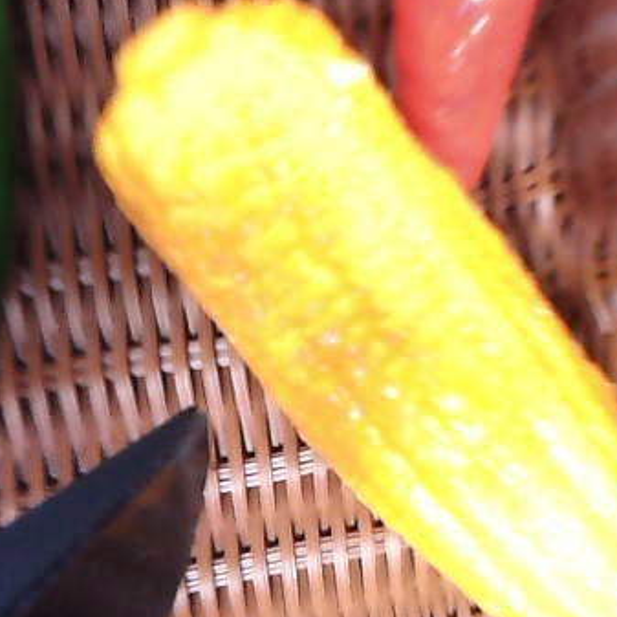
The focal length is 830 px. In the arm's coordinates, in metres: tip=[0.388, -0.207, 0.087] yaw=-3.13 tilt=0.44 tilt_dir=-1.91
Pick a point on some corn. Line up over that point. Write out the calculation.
Corn: pixel (372, 390)
Where the gripper would land: (426, 421)
Offset right in the picture ~ -0.009 m
Offset up in the picture ~ 0.005 m
Picture right, in the arm's axes = (cos(yaw), sin(yaw)) = (cos(-3.13), sin(-3.13)) = (-1.000, -0.012)
Picture up, in the arm's axes = (-sin(yaw), cos(yaw)) = (0.012, -1.000)
Move = offset right * picture right + offset up * picture up = -0.009 * (-1.000, -0.012) + 0.005 * (0.012, -1.000) = (0.009, -0.005) m
New position = tip + move = (0.388, -0.207) + (0.009, -0.005) = (0.397, -0.212) m
Length of the move = sqrt(0.009**2 + (-0.005)**2) = 0.010 m
Lined up before the move (within 0.02 m)? 0.010 < 0.02, so yes
